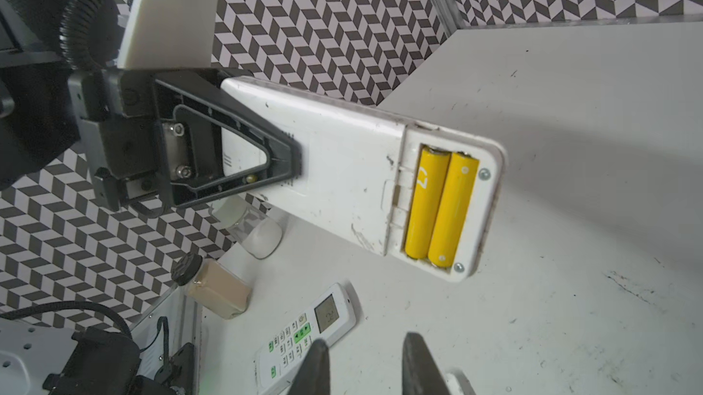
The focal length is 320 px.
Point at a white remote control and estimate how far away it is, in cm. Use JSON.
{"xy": [327, 320], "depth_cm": 35.1}
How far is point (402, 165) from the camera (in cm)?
11.9
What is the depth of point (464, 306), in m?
0.285
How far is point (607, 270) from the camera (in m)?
0.240
